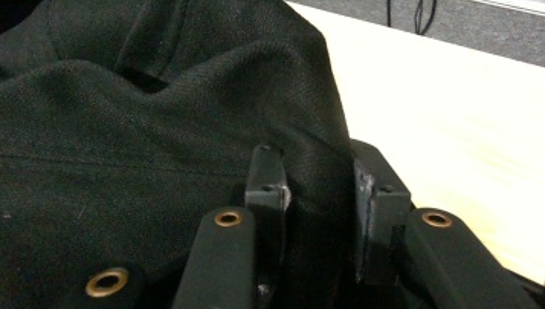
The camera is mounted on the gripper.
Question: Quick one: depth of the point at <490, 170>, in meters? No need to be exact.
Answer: 0.34m

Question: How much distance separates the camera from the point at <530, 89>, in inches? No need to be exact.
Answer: 14in

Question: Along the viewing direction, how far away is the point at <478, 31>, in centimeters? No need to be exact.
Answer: 103cm

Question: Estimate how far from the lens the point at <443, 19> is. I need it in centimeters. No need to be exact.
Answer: 108cm

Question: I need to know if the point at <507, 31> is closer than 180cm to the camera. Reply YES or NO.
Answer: YES

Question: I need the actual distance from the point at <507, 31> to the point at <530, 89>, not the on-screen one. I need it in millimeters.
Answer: 835mm

